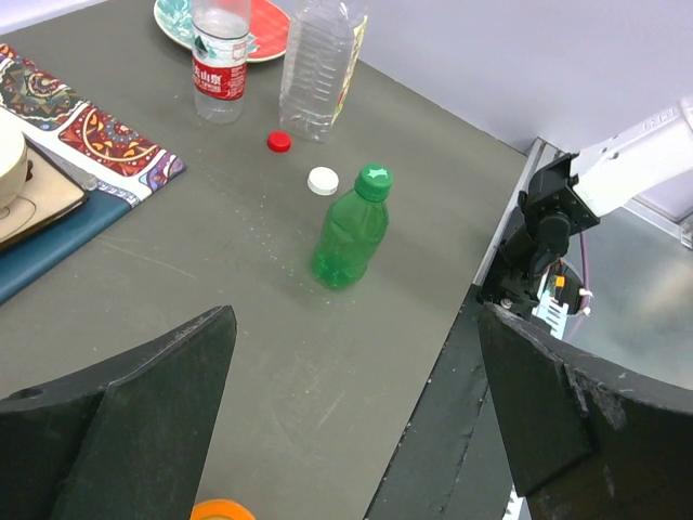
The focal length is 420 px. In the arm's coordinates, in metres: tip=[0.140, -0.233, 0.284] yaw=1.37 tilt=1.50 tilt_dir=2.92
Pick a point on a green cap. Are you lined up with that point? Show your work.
Green cap: at (374, 181)
Spot straight below the gripper: (276, 463)
Gap right in the image ≈ 0.045 m
Gap up in the image ≈ 0.194 m
Image right, in the arm's axes = (cos(yaw), sin(yaw)) = (cos(1.37), sin(1.37)) = (0.199, 0.980)
Image up, in the arm's axes = (-sin(yaw), cos(yaw)) = (-0.980, 0.199)
Move = gap right · image right + gap up · image up = 0.045 · (0.199, 0.980) + 0.194 · (-0.980, 0.199) = (-0.181, 0.083) m
Goal = tip + move = (0.140, -0.233) + (-0.181, 0.083) = (-0.041, -0.150) m
Length of the move = √((-0.181)² + 0.083²) = 0.199 m
Lined up (within 0.02 m)? 0.199 ≥ 0.02, so no
